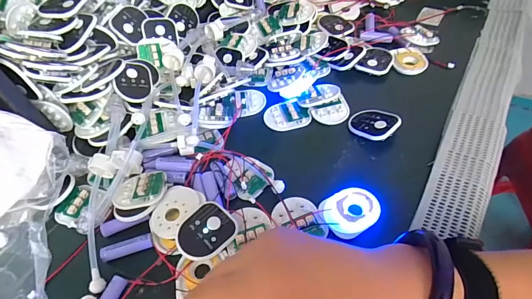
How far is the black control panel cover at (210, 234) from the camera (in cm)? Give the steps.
Opposite edges: (227, 211), (183, 255)
Actual size ≈ 6.2 cm
Apparent size = √((227 - 183)² + (255 - 211)²) = 62 px
Focal length ≈ 360 px
Distance from the camera = focal length × actual size / apparent size = 360 × 6.2 / 62 = 36.0 cm
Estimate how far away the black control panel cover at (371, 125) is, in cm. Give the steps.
Opposite edges: (349, 118), (396, 130)
Actual size ≈ 5.9 cm
Apparent size = √((396 - 349)² + (130 - 118)²) = 49 px
Distance from the camera = focal length × actual size / apparent size = 360 × 5.9 / 49 = 43.3 cm
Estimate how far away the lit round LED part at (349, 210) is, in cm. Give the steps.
Opposite edges: (329, 228), (375, 197)
Actual size ≈ 5.7 cm
Apparent size = √((375 - 329)² + (228 - 197)²) = 55 px
Distance from the camera = focal length × actual size / apparent size = 360 × 5.7 / 55 = 37.3 cm
